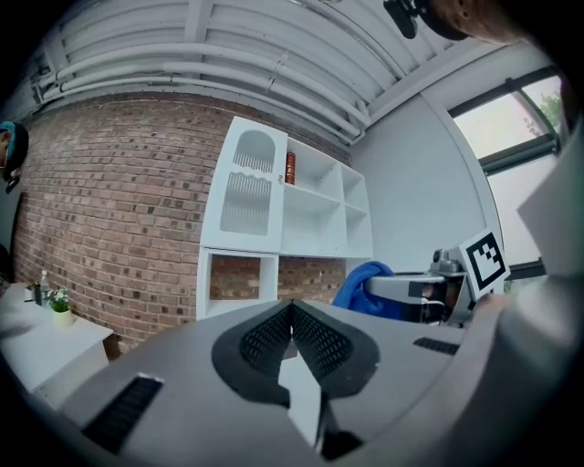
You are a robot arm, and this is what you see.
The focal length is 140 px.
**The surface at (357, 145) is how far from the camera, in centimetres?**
144.5

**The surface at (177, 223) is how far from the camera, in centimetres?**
63.4

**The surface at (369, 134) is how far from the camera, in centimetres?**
129.9

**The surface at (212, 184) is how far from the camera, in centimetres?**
46.4

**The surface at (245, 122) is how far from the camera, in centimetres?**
56.9

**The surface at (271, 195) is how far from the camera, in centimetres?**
57.3

